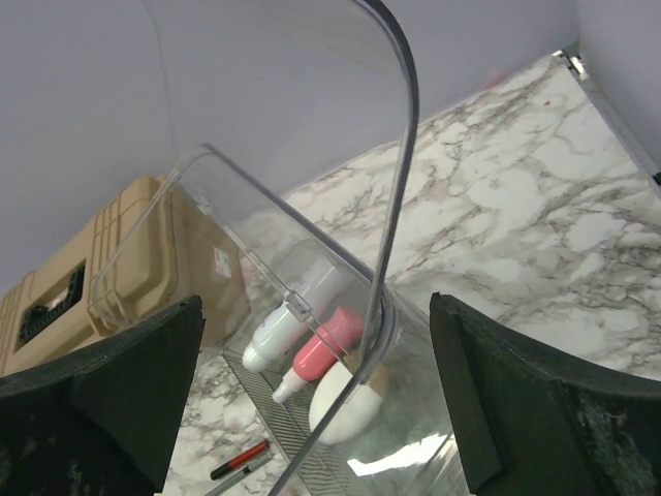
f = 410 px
How far does the camera sit from the point at [452, 51] in inches?
22.3 in
Estimate the distance that separates the point at [535, 214] and the point at [137, 73]. (Unit: inches)
21.7 in
Hey, which is nearer the camera, the point at [57, 444] or the point at [137, 73]?
the point at [57, 444]
